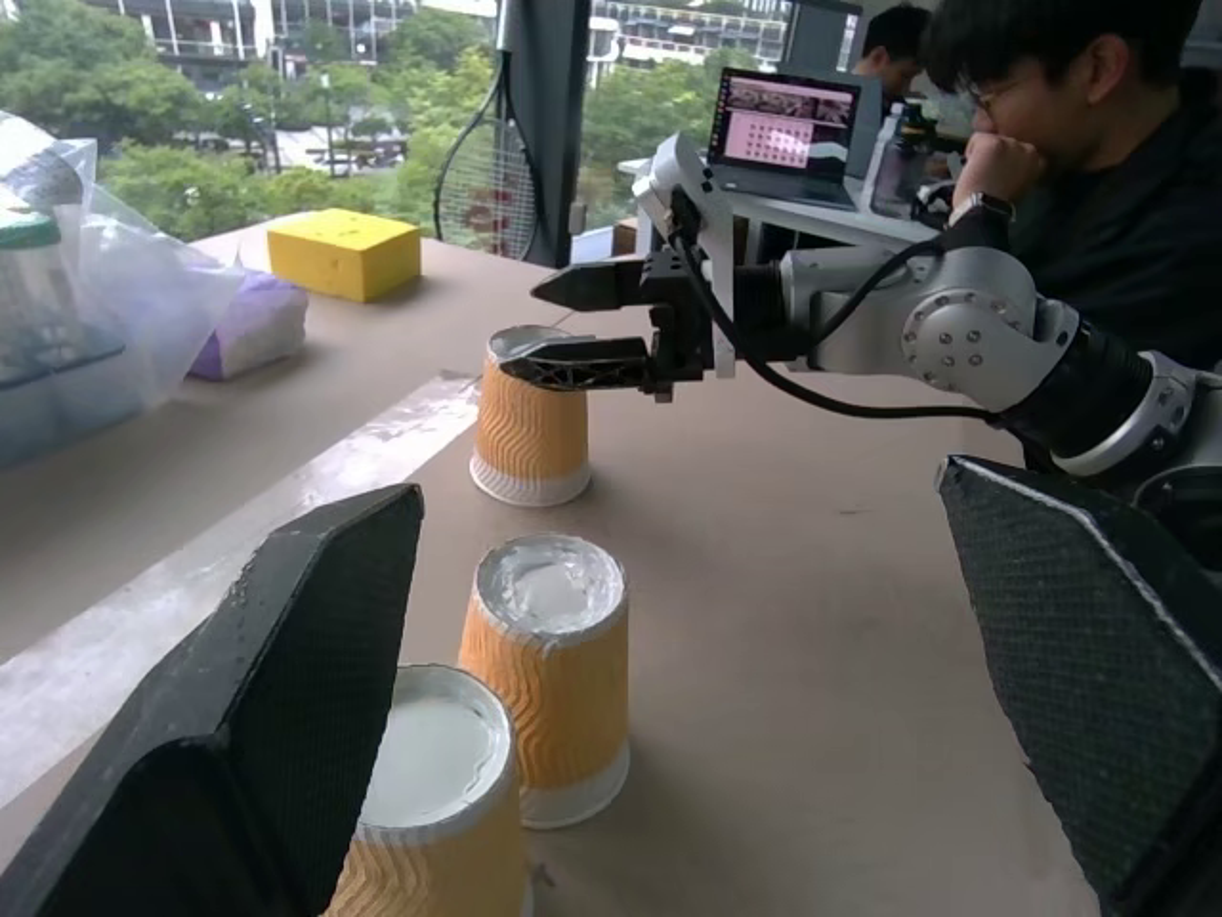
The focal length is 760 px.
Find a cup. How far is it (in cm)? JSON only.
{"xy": [545, 635], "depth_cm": 23.7}
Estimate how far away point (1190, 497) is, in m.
0.31
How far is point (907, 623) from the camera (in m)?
0.38
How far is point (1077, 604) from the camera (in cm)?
7.2
